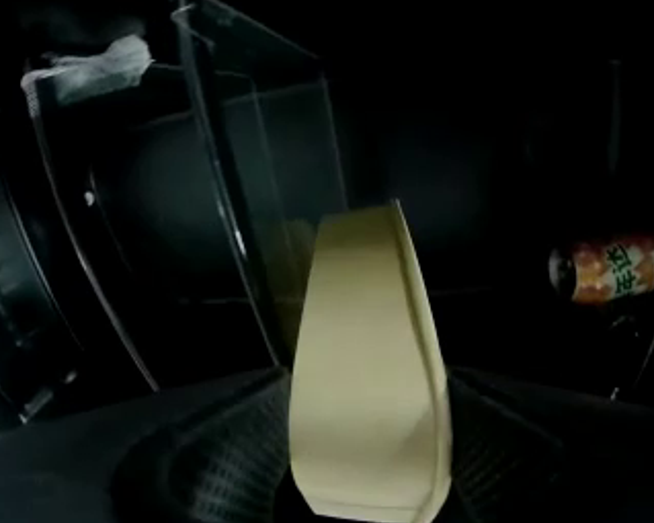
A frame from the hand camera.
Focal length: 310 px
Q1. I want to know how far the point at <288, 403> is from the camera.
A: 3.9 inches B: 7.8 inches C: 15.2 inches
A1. A: 3.9 inches

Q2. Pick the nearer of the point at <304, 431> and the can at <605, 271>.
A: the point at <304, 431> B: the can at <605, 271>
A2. A: the point at <304, 431>

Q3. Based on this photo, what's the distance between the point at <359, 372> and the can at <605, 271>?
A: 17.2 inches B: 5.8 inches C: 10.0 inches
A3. C: 10.0 inches

